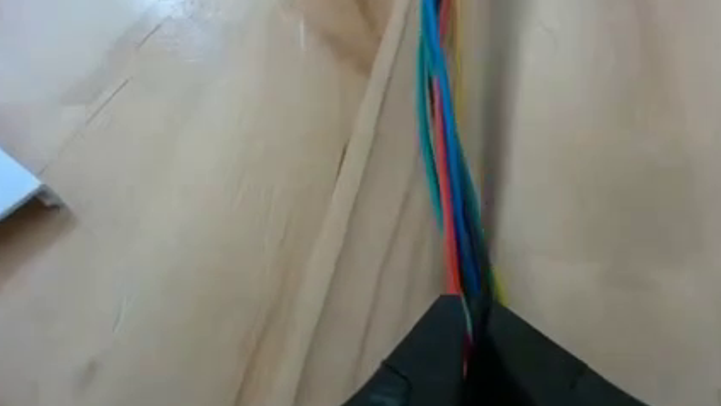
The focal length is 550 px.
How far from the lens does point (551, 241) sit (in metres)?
0.128

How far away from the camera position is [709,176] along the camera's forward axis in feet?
0.438

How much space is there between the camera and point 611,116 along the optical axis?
5.93 inches

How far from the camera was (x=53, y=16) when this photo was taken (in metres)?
0.233

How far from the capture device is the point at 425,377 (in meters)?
0.070

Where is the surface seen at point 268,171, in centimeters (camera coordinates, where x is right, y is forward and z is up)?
(-2.5, 16.0, 0.9)

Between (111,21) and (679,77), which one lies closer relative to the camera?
(679,77)

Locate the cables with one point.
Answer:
(444, 115)

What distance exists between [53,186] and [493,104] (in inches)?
5.13

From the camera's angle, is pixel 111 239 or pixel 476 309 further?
pixel 111 239

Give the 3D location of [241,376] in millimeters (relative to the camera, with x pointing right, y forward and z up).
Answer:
(-26, 123, -38)

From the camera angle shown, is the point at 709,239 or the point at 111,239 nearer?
the point at 709,239

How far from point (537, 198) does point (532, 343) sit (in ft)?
0.208

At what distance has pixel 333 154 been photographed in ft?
0.522

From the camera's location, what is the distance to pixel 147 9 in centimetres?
22.6

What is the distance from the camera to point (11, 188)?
0.161 m

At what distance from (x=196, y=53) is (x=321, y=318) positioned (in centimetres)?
11.8

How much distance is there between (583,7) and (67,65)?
0.183 meters
